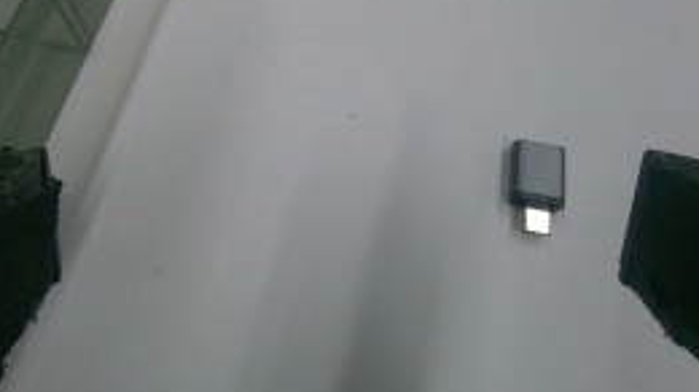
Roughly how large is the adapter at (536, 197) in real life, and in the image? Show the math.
Actual size ≈ 2.5 cm
Opposite edges: (536, 143), (536, 232)
Apparent size = 232 − 143 = 89 px
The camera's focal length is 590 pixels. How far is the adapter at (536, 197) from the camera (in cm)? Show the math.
Distance from the camera = focal length × actual size ÷ apparent size = 590 × 2.5 ÷ 89 = 16.6 cm
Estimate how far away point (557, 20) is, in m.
0.20
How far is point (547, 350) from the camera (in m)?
0.15
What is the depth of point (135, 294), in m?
0.16
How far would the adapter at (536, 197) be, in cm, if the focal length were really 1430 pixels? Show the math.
Distance from the camera = focal length × actual size ÷ apparent size = 1430 × 2.5 ÷ 89 = 40.2 cm
